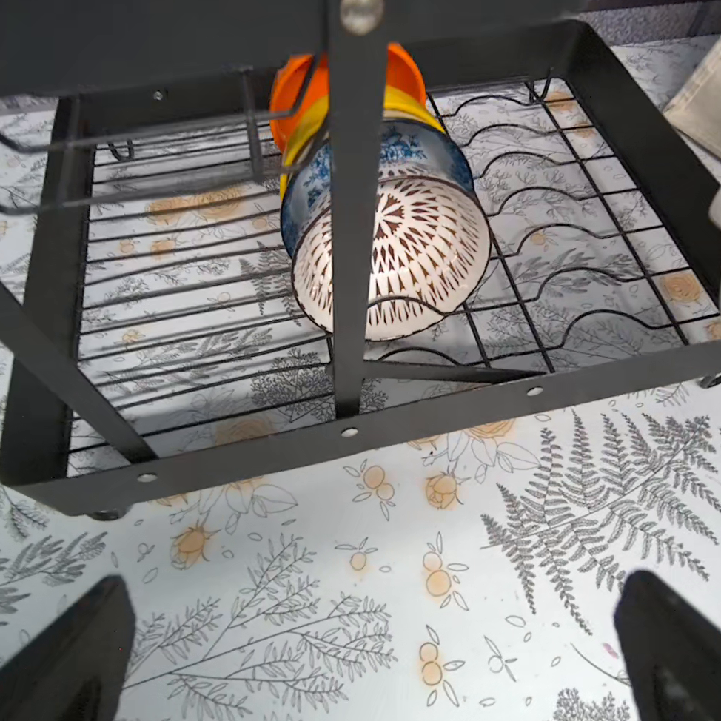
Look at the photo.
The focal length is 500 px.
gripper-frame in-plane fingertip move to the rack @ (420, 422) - 3 cm right and 7 cm down
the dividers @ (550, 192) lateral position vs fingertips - 14 cm right
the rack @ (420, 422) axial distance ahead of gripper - 14 cm
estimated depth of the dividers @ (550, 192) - 39 cm
